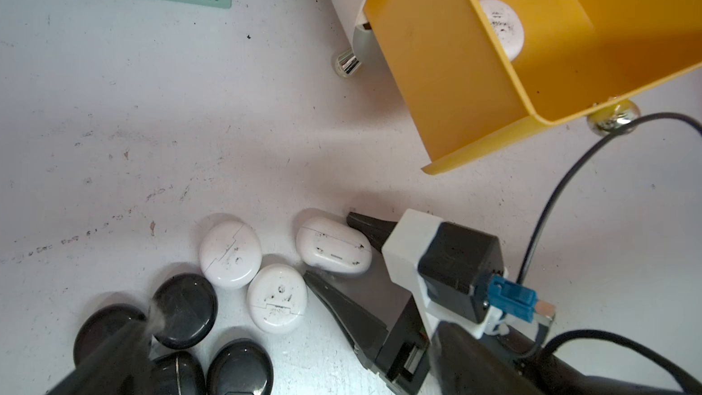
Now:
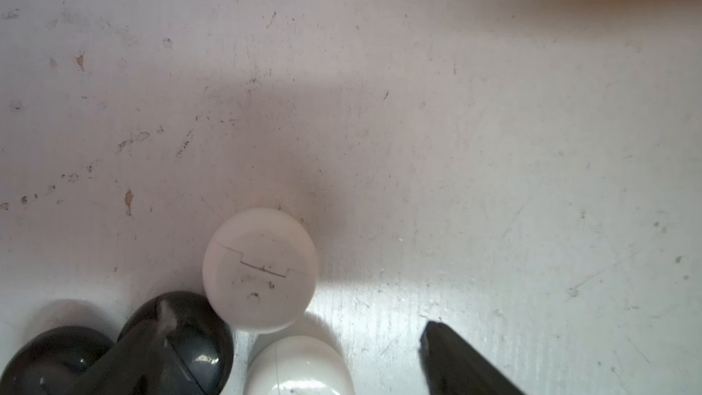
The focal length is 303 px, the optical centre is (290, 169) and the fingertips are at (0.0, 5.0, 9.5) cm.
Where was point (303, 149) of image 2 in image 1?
[249, 190]
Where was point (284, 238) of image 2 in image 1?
[244, 235]
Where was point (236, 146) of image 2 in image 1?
[213, 192]
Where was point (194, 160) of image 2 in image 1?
[190, 201]
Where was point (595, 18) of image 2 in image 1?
[379, 120]
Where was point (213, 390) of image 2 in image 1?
[209, 323]
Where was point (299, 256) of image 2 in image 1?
[252, 240]
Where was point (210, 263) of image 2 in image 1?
[202, 254]
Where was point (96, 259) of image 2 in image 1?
[131, 264]
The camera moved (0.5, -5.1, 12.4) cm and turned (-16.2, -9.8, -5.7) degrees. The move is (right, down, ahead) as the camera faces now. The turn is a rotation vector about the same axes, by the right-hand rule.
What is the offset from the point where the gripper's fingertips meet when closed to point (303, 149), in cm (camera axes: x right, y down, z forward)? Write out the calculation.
In image 1: (249, 190)
Lens distortion: small, but non-square pixels can throw off triangulation
Depth by eye: about 14.0 cm
Right of the camera = (x - centre x) * depth / focal length = (303 - 290) * 14.0 / 303 = 0.6 cm
Down from the camera = (y - centre y) * depth / focal length = (149 - 169) * 14.0 / 303 = -0.9 cm
From the fingertips = (right, down, depth) - fingertips = (0.6, -0.9, 14.0) - (0.0, 5.0, 9.5) = (0.6, -5.9, 4.5) cm
Between the fingers? no
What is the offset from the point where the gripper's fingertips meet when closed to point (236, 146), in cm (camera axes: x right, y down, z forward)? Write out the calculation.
In image 1: (213, 192)
Lens distortion: small, but non-square pixels can throw off triangulation
Depth by eye: about 13.9 cm
Right of the camera = (x - centre x) * depth / focal length = (236 - 290) * 13.9 / 303 = -2.5 cm
Down from the camera = (y - centre y) * depth / focal length = (146 - 169) * 13.9 / 303 = -1.1 cm
From the fingertips = (right, down, depth) - fingertips = (-2.5, -1.1, 13.9) - (0.0, 5.0, 9.5) = (-2.5, -6.1, 4.4) cm
Between the fingers? no
